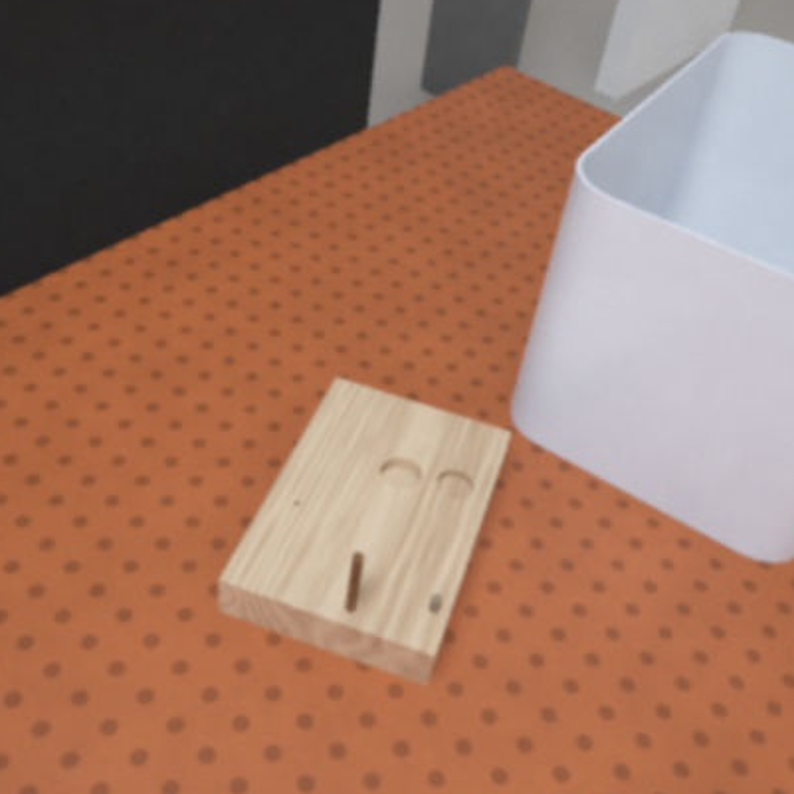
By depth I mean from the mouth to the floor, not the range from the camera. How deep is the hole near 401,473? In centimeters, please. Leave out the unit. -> 0.9
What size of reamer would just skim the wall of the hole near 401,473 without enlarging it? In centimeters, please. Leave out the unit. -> 2.4
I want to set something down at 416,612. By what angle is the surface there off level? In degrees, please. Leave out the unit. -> 0
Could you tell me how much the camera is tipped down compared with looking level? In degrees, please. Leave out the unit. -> 43
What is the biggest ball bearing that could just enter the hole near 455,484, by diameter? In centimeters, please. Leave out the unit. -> 2.2
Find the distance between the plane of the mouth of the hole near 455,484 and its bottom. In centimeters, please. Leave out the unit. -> 0.6
